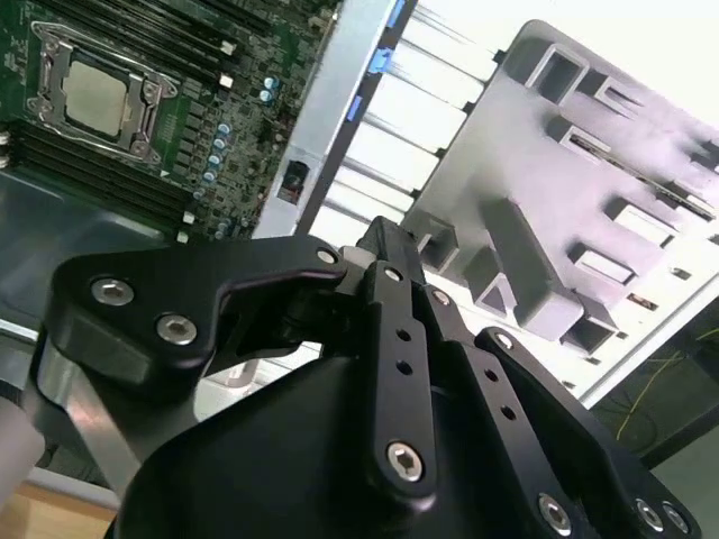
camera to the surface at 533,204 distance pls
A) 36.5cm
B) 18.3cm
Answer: A)
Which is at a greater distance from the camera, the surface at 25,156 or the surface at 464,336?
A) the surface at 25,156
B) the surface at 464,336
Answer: A)
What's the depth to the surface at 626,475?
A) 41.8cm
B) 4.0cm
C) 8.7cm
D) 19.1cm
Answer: C)
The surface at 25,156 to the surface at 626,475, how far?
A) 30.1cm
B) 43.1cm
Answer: B)
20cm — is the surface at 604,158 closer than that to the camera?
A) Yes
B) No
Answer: B)
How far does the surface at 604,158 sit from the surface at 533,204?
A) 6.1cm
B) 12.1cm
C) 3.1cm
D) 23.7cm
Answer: A)
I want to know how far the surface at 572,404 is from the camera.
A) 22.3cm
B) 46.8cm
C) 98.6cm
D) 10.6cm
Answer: D)
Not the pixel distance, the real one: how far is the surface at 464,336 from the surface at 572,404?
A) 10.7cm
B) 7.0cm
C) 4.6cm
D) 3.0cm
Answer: D)
